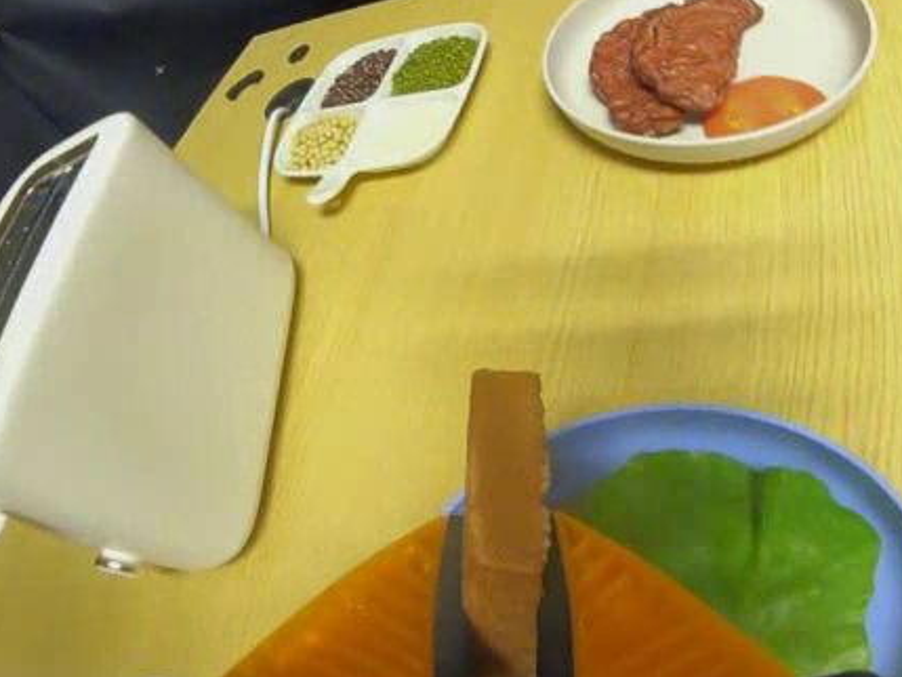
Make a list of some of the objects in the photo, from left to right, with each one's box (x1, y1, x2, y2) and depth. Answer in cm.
white divided sauce dish: [275, 21, 488, 204]; 44.2 cm
green lettuce leaf: [572, 452, 881, 677]; 19.6 cm
brown meat patty: [589, 13, 685, 137]; 37.1 cm
tomato slice: [702, 76, 824, 139]; 34.6 cm

